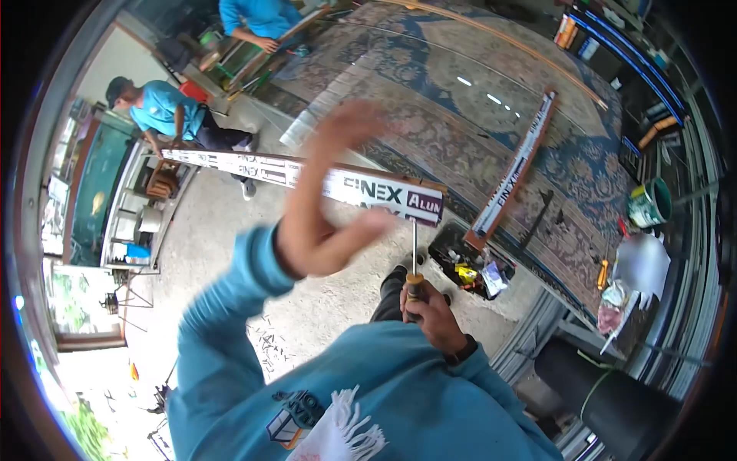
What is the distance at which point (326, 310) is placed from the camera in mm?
1564

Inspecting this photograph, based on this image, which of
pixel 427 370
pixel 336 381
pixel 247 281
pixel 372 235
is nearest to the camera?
pixel 372 235

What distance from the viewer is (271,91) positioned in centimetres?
97.1

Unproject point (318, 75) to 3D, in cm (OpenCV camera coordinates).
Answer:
(-25.1, -72.0, 89.5)

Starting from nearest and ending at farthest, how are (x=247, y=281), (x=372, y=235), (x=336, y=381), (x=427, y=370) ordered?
(x=372, y=235)
(x=247, y=281)
(x=336, y=381)
(x=427, y=370)

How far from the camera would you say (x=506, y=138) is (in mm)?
697

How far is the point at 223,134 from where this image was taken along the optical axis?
4.864 ft

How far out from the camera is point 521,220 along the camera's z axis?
648 mm

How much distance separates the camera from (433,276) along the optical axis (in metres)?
1.387

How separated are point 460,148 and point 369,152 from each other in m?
0.315

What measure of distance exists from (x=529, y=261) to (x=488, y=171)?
1.069ft

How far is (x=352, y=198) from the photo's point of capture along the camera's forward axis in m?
0.364

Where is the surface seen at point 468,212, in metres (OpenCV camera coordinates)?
(0.299, -0.060, 0.698)

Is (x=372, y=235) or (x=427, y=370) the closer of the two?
(x=372, y=235)

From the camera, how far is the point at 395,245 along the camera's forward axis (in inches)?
57.83

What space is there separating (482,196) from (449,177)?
124 millimetres

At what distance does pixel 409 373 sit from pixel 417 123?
0.762 metres

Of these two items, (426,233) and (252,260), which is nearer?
(252,260)

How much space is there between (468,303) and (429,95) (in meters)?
1.210

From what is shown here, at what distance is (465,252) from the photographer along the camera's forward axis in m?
1.292

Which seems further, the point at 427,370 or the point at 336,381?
the point at 427,370

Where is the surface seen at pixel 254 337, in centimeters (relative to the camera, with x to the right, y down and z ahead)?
(-99.8, 88.7, 166.6)

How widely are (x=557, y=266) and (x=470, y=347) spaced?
49.8 cm
